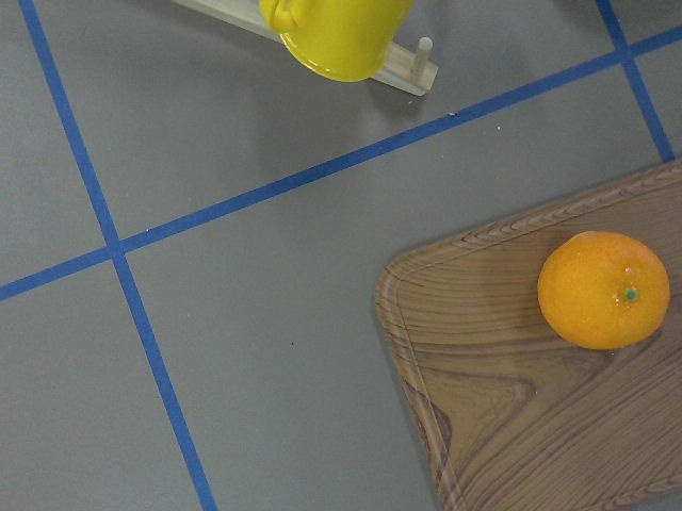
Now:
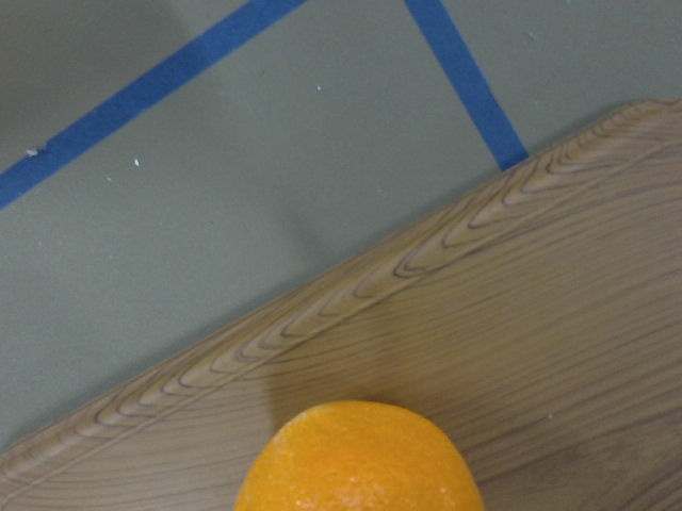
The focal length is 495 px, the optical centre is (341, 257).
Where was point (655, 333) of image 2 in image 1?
out of view
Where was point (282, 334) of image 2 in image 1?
[564, 212]
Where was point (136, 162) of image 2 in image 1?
[498, 127]
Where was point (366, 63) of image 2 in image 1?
[609, 105]
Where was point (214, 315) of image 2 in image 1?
[520, 205]
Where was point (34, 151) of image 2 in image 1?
[452, 113]
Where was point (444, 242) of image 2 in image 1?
[643, 184]
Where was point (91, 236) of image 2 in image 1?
[468, 157]
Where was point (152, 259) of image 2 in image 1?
[495, 173]
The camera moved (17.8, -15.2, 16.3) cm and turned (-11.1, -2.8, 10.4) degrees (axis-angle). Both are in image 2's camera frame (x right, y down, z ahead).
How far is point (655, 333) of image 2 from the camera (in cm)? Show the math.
Match in image 1: out of view, so can't triangulate
Depth by eye ≈ 15.8 cm
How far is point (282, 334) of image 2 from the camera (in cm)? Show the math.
Match in image 1: (564, 212)
Lens distortion: small
Without the rotation = (564, 212) rotated by (11.1, 2.8, -10.4) degrees = (583, 65)
Shift in x = 583 − 282 = 301 px
Pixels from centre = 583 − 341 = 242 px
Depth = (focal length × move right − pixels from centre × move ahead) ÷ shift = (495 × 17.8 − 242 × 16.3) ÷ 301 = (8811 − 3944.6) ÷ 301 = 4866.4 ÷ 301 = 16.2 cm
